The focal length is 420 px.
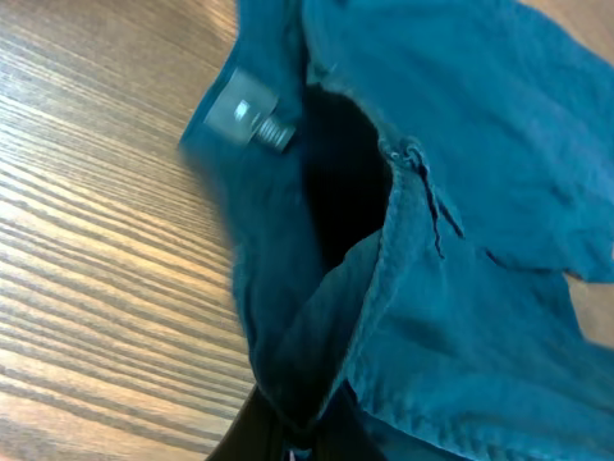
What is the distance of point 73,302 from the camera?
211 mm

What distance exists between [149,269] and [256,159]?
0.093 metres

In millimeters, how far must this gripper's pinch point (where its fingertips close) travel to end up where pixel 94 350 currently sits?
165

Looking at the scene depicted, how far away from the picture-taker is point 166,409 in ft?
0.764

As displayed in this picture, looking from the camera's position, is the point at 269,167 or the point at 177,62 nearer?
the point at 177,62

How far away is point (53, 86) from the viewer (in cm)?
20.8

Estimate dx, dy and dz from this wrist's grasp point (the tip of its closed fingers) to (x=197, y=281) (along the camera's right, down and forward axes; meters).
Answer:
(-0.062, -0.004, 0.148)

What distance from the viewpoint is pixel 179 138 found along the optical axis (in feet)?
0.784

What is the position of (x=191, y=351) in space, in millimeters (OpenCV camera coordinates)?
(-67, 70, 240)

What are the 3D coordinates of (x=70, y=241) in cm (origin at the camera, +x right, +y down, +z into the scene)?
(-12.1, 0.6, 21.1)

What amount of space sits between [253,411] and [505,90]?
395 mm

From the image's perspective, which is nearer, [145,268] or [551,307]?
[145,268]

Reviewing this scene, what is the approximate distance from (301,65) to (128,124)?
0.121 m

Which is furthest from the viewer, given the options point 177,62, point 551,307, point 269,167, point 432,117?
point 551,307

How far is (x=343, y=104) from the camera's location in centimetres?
28.5

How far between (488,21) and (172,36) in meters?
0.283

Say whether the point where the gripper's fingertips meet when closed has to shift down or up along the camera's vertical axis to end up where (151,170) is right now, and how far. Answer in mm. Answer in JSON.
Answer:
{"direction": "up", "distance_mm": 67}

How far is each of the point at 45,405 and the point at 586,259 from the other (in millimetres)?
494

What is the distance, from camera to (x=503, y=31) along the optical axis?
0.378m

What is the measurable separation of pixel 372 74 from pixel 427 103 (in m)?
0.057

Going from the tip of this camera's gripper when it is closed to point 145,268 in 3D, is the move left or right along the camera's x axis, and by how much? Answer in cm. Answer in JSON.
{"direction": "left", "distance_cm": 8.8}

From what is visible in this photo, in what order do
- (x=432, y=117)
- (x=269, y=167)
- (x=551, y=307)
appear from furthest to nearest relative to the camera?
(x=551, y=307), (x=432, y=117), (x=269, y=167)

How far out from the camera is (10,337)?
0.197m

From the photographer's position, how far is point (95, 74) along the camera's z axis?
0.714ft

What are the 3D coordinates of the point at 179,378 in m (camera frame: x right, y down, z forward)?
(-0.073, 0.085, 0.237)

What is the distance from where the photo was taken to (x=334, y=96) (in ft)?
0.923

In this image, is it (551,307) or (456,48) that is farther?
(551,307)
